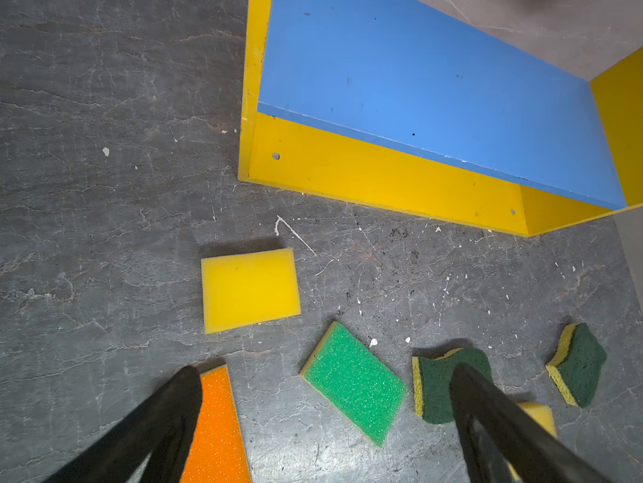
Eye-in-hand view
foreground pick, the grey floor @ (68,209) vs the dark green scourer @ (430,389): the grey floor
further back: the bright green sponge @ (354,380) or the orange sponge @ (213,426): the bright green sponge
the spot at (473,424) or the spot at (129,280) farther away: the spot at (129,280)
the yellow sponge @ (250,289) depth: 29.1 centimetres
